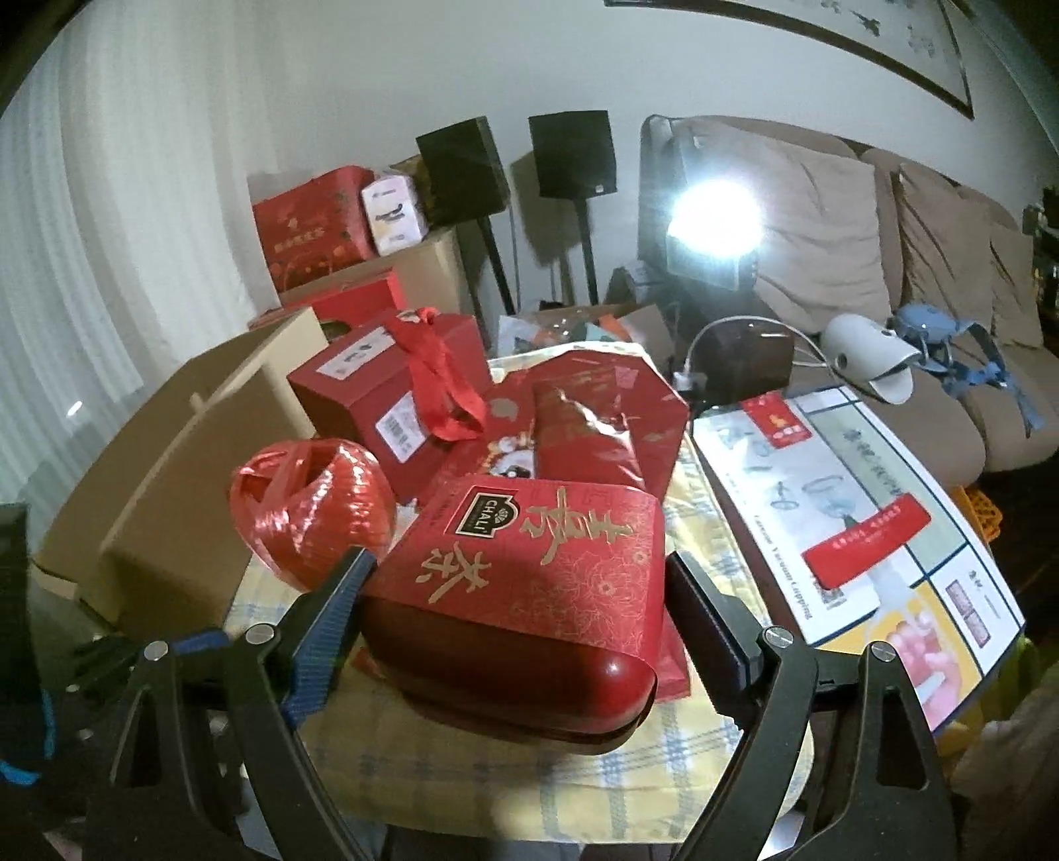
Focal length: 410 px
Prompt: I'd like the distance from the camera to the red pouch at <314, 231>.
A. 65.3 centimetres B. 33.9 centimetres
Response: A

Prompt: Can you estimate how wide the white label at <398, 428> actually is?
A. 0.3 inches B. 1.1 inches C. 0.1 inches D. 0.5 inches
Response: B

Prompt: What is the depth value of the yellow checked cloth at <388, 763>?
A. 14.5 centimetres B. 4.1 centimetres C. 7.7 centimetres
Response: A

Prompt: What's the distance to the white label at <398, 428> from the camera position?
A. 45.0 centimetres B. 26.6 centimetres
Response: B

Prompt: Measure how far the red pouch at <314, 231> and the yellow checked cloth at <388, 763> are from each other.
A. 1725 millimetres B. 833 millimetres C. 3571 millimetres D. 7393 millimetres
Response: B

